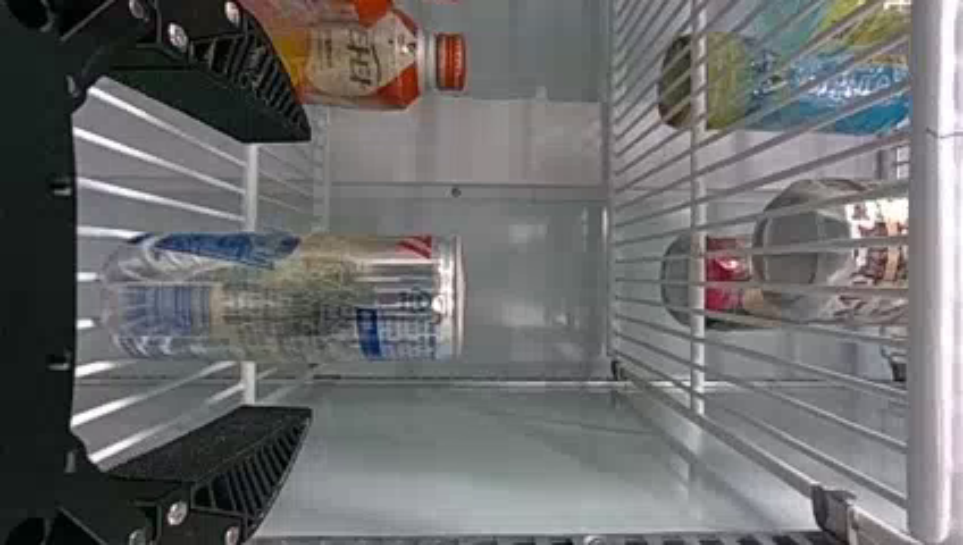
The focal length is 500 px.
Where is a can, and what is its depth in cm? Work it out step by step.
Location: (221, 296)
Endpoints: (105, 298), (462, 298)
Size in pixels = 462 - 105 = 357 px
Actual size ≈ 13.5 cm
Depth = focal length · actual size / size in pixels = 500 · 13.5 / 357 = 18.9 cm
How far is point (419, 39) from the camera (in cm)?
31.9
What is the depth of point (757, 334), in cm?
50.5
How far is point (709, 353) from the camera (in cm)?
49.9
